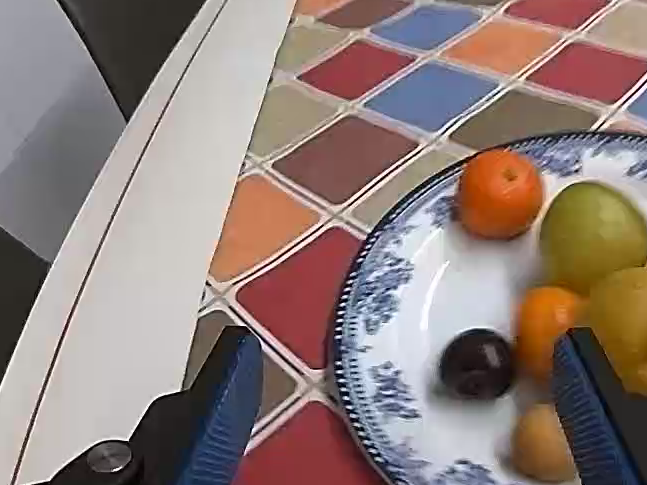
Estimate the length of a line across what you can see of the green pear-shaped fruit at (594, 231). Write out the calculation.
Real size ~ 4.5 cm
Edges: (539, 261), (638, 208)
Size in pixels = sqrt((638 - 539)**2 + (261 - 208)**2) = 112 px
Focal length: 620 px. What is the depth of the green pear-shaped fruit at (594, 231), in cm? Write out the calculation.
Distance = focal length * real size / size in pixels = 620 * 4.5 / 112 = 24.9 cm
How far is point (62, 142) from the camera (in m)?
1.021
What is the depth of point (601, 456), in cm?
8.3
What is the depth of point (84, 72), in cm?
109.8
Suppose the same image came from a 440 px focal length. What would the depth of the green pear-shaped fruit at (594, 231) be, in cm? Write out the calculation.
Distance = focal length * real size / size in pixels = 440 * 4.5 / 112 = 17.7 cm
